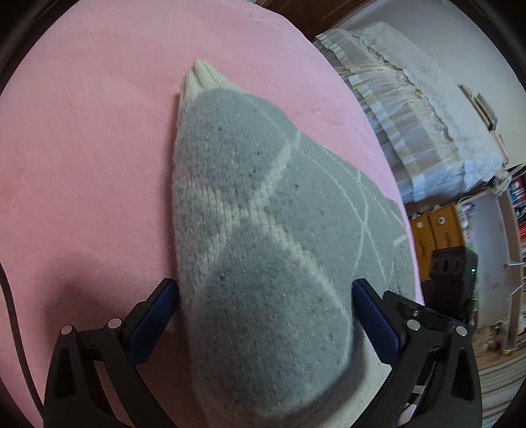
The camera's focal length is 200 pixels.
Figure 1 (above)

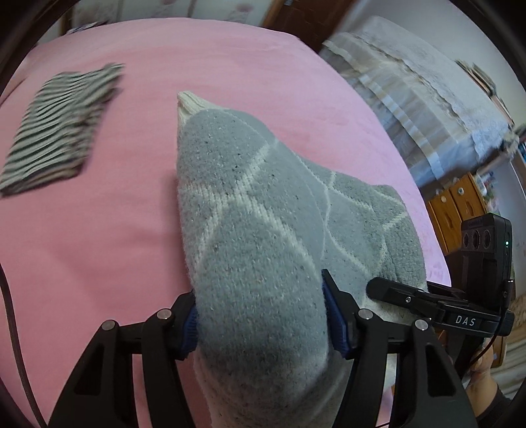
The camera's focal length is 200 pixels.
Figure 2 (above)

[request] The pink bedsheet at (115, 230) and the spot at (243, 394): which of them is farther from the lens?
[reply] The pink bedsheet at (115, 230)
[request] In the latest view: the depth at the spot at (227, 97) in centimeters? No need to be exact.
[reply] About 38cm
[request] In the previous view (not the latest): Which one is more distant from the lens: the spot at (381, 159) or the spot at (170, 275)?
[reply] The spot at (381, 159)
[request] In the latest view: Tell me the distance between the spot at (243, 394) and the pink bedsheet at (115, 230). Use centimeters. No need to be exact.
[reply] About 23cm
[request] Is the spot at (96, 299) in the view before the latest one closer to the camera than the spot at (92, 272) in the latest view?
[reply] Yes
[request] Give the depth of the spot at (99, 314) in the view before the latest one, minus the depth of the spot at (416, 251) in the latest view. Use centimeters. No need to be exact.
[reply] -9cm
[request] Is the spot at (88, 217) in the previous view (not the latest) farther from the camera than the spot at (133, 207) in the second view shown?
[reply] No
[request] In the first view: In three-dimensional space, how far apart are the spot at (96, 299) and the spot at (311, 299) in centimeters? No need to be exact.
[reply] About 11cm
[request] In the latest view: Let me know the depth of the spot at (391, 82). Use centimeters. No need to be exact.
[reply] About 87cm
